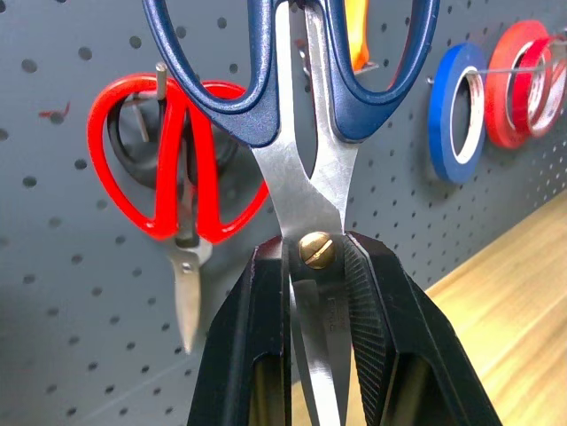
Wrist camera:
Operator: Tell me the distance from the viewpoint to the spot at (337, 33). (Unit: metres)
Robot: ~0.088 metres.
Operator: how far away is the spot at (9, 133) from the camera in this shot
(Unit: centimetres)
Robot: ~16.1 centimetres.
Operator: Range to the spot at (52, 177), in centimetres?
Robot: ~17.5 centimetres.
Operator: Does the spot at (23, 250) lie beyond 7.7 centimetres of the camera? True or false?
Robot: True.
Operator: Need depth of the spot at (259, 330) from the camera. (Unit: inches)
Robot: ~2.5 inches.
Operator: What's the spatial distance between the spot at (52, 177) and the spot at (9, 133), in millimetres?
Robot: ~26 millimetres.
